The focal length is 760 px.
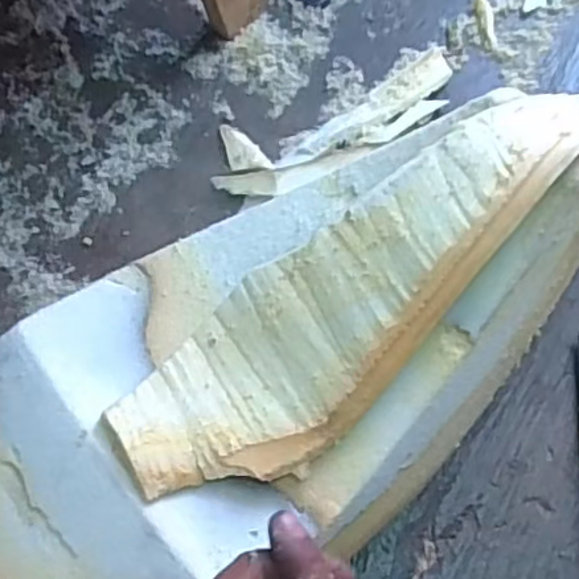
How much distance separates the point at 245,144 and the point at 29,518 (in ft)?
1.267

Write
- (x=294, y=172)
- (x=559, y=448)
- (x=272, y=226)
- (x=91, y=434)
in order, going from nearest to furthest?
(x=91, y=434) → (x=272, y=226) → (x=559, y=448) → (x=294, y=172)

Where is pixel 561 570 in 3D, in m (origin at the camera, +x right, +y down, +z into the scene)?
(0.211, 0.218, 0.571)

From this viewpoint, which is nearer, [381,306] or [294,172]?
[381,306]

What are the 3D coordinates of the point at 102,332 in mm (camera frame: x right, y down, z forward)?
(-127, 30, 517)

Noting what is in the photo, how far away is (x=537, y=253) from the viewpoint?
19.94 inches

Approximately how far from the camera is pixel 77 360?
0.500 metres

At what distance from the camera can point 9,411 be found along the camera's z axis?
488 mm

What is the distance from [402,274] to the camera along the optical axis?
18.83 inches

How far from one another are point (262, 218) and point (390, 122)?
228 millimetres

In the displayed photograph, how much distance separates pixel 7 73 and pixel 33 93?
0.035 metres

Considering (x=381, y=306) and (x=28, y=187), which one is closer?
(x=381, y=306)

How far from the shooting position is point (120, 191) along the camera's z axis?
0.696 metres

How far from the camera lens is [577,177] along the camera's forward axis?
498 millimetres

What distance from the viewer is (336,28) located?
2.525 ft

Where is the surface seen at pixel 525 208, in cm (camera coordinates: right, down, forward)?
(14.6, -4.9, 47.0)

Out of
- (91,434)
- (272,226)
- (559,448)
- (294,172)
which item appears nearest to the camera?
(91,434)

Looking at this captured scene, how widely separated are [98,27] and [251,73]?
0.159 metres

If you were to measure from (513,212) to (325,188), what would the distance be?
13.7 cm

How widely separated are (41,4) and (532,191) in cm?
54.3

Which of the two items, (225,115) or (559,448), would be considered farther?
(225,115)

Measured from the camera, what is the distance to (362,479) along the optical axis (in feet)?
1.589

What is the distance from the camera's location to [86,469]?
0.467m
